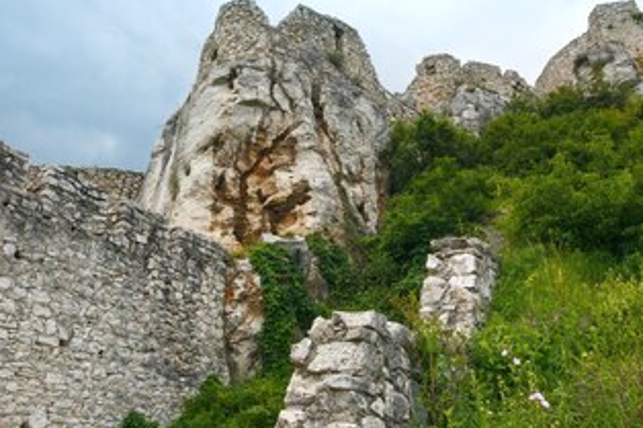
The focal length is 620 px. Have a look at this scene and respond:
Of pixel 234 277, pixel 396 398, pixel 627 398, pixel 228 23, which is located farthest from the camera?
pixel 228 23

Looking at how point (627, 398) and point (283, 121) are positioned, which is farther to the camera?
point (283, 121)

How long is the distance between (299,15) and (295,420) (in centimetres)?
1880

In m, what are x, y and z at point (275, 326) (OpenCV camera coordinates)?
(-0.85, 2.08, 11.59)

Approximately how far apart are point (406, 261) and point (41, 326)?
7509 millimetres

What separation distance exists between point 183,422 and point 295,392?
214 inches

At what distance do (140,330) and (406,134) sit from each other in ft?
39.9

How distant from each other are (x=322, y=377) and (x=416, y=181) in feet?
40.1

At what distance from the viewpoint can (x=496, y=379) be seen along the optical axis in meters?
6.11

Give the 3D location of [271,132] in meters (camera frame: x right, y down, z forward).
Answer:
(-1.31, -2.17, 16.22)

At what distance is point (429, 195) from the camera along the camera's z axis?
14.7 metres

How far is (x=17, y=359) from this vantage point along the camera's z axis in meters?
8.06

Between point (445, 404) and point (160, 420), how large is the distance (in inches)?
236

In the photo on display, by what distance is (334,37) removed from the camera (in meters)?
21.6

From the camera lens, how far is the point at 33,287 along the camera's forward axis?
854 cm

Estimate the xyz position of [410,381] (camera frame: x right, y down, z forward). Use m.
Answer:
(0.78, 1.45, 5.44)

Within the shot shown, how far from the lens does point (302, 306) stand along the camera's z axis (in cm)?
1198

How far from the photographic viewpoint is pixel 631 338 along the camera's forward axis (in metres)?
5.76

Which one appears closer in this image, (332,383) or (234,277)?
(332,383)

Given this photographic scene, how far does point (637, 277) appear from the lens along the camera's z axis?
810 cm

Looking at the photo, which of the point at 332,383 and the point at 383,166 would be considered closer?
the point at 332,383

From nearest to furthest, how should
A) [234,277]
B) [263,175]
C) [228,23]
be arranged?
[234,277] → [263,175] → [228,23]

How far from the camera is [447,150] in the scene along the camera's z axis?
1964 centimetres
